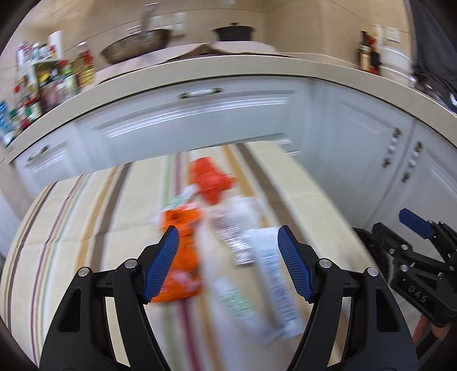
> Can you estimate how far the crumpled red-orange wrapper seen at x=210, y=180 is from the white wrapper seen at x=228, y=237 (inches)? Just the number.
3.4
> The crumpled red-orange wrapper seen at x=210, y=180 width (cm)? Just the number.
4.8
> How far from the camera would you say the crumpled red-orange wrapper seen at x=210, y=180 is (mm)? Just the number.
249
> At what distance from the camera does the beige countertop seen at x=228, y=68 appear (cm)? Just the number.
40.5
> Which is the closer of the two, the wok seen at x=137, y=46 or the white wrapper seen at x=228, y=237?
white wrapper
